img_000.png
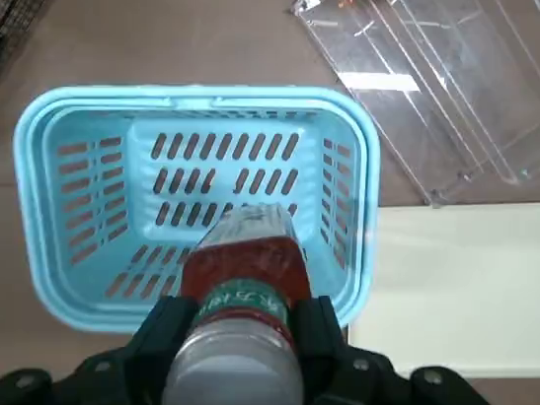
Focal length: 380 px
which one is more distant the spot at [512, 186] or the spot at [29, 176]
the spot at [512, 186]
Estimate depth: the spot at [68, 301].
14.8 in
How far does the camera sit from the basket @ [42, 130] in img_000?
13.3 in
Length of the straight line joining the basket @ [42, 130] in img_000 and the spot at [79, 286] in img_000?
6.4 in
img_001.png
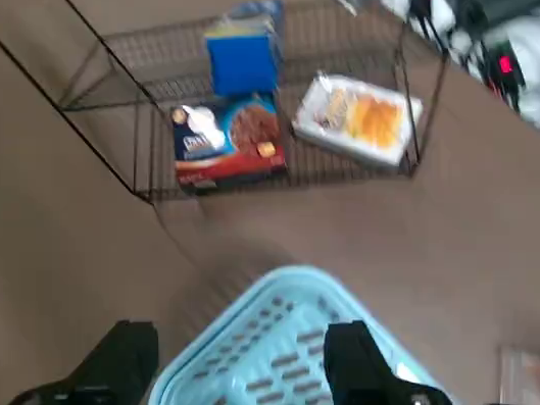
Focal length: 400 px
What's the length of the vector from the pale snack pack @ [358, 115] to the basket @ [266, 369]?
14.6 in
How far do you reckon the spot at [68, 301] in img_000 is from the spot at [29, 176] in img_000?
5.1 in
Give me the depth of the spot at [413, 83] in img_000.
18.9 in
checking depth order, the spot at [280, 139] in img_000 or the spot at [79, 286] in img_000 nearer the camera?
the spot at [79, 286] in img_000
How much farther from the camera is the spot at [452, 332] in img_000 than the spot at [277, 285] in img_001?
7.0 in
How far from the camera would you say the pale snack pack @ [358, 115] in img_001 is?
21.8 in
